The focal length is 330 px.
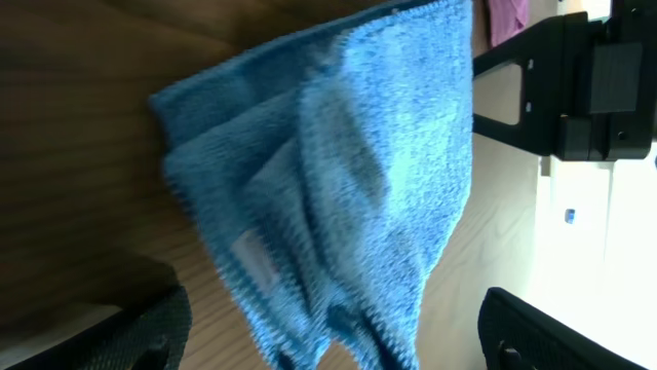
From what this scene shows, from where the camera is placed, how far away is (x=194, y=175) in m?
0.091

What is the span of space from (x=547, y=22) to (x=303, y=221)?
160 mm

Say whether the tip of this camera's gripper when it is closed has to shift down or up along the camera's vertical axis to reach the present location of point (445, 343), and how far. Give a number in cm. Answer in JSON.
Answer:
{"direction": "down", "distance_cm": 11.8}

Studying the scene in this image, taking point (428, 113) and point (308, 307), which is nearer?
point (308, 307)

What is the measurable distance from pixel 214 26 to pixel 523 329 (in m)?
0.118

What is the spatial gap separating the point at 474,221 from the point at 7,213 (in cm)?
38.8

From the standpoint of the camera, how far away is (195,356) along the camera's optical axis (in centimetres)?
10.6

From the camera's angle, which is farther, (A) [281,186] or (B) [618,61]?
(B) [618,61]

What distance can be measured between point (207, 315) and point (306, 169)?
0.059 metres

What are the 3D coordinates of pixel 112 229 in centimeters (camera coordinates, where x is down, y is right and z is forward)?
(1.1, -5.6, 8.5)

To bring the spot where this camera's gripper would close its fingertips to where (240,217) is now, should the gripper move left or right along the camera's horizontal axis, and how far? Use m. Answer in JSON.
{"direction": "left", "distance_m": 0.025}

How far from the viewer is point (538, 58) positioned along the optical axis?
0.166m

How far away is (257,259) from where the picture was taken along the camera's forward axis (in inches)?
3.79

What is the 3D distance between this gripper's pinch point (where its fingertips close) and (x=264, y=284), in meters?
0.019

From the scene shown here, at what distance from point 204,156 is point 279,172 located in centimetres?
2.1

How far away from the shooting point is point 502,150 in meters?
0.469

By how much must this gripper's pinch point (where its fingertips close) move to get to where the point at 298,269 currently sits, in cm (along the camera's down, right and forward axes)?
(-0.9, -0.9, 0.4)

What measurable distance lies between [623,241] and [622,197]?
23.8 centimetres

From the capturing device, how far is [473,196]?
36.8 cm

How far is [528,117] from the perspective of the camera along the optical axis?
6.78 inches

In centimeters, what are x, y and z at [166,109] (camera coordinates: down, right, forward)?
(-2.1, -4.5, 9.1)

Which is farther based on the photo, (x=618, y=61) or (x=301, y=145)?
(x=618, y=61)

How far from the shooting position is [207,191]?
0.302 ft

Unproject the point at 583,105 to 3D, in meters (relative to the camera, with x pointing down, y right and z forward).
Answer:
(-0.037, 0.118, 0.154)

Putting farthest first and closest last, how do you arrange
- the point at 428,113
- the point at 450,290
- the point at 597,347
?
the point at 450,290
the point at 428,113
the point at 597,347

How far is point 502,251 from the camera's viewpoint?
51.5 centimetres

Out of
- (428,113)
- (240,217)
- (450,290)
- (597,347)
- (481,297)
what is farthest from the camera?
(481,297)
